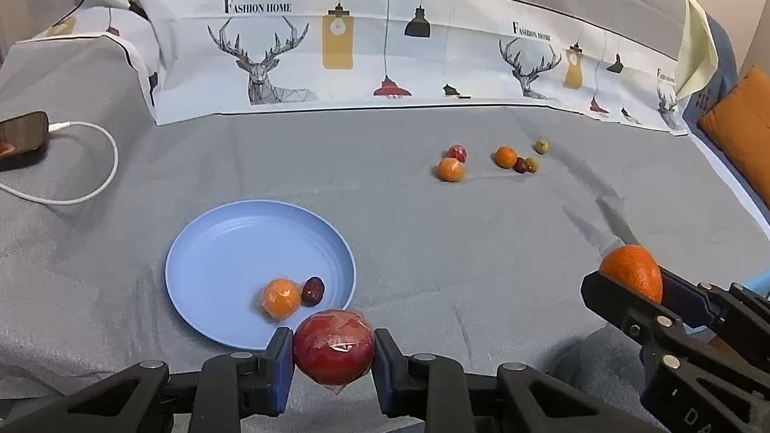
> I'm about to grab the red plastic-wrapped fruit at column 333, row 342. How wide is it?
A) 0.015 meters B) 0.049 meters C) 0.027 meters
C
